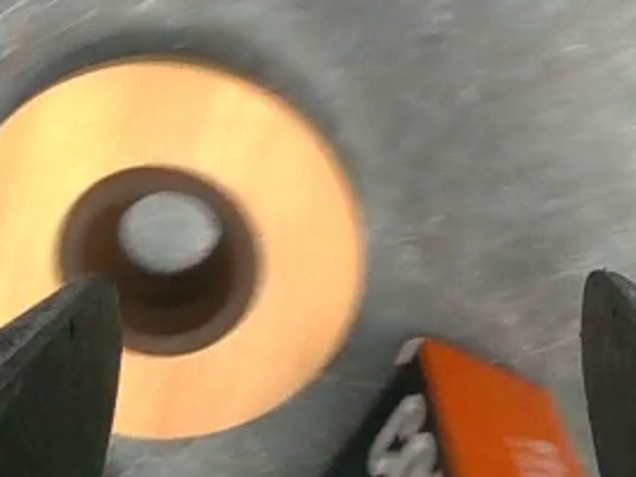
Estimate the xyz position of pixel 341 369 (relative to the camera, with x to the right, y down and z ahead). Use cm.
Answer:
(0.8, 4.4, 34.9)

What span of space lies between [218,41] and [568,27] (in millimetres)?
107

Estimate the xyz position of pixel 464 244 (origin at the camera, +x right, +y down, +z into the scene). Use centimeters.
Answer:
(4.8, 0.2, 33.3)

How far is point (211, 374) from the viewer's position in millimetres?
320

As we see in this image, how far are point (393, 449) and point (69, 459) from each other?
20.5cm

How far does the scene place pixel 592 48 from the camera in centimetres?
30.9

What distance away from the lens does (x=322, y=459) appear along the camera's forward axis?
0.36 meters

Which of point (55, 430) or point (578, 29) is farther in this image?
point (578, 29)

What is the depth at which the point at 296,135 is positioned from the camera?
29.2 cm

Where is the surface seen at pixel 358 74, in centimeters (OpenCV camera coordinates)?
(1.3, -5.1, 31.1)

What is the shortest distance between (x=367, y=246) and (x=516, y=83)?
0.07 meters

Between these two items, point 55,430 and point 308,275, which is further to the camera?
point 308,275

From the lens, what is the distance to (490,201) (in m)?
0.33

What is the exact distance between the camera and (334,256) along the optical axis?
306 millimetres

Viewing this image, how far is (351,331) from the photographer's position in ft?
1.13

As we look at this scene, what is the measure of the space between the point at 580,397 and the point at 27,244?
7.50 inches

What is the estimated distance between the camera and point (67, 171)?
29.4 centimetres

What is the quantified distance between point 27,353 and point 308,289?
7.93 inches

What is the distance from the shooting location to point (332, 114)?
0.32 metres
